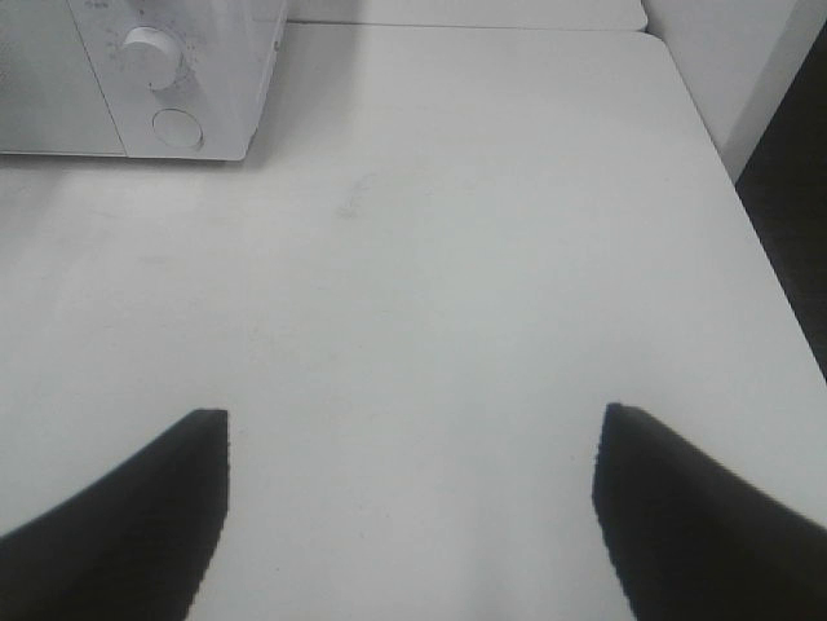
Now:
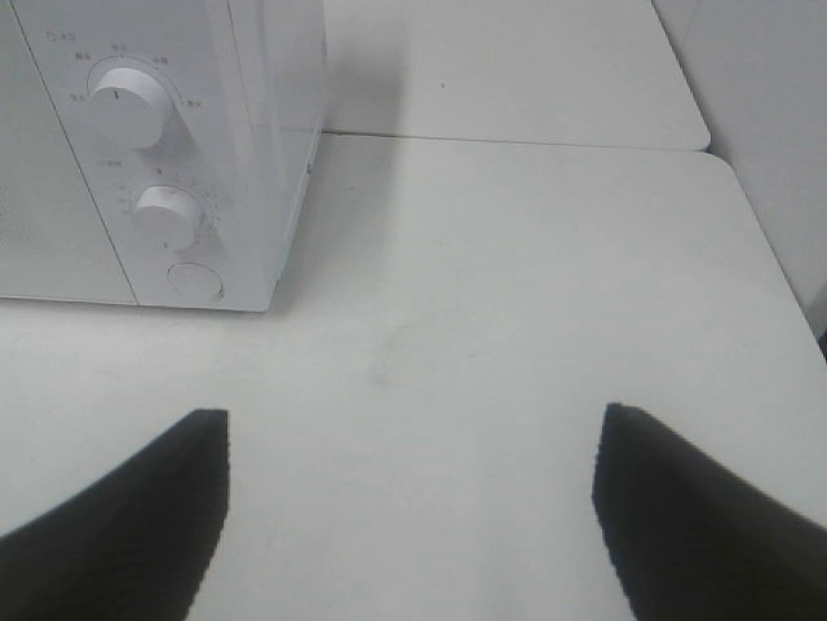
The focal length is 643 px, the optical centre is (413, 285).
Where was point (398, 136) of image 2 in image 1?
[359, 23]
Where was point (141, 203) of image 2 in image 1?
[126, 42]
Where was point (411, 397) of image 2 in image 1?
[375, 227]
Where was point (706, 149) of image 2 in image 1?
[644, 29]
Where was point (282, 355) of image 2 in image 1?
[259, 198]
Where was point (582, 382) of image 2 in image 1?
[523, 212]
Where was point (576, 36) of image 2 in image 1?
out of view
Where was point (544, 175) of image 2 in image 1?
[495, 53]
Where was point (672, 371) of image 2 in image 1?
[602, 202]
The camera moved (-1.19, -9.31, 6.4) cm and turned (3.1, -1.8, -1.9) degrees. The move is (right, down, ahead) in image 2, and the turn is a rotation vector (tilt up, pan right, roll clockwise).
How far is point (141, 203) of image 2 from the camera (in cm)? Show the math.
Same point in image 1: (126, 42)
Lens distortion: small
With the camera's turn undone = (126, 42) rotated by (-3.1, 1.8, 1.9) degrees = (162, 75)
Disparity in y = 75 - 203 = -128 px
Pixels from centre = 75 - 285 = -210 px
Depth = (focal length × move down - pixels from centre × move ahead) / disparity = (643 × (-9.31) - (-210) × 6.4) / (-128) = (-5986.33 - (-1344)) / (-128) = -4642.33 / (-128) = 36.3 cm
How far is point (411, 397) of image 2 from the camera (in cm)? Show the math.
Same point in image 1: (375, 227)
Lens distortion: small
With the camera's turn undone = (375, 227) rotated by (-3.1, 1.8, 1.9) degrees = (397, 261)
Disparity in y = 261 - 397 = -136 px
Pixels from centre = 261 - 285 = -24 px
Depth = (focal length × move down - pixels from centre × move ahead) / disparity = (643 × (-9.31) - (-24) × 6.4) / (-136) = (-5986.33 - (-153.6)) / (-136) = -5832.73 / (-136) = 42.9 cm
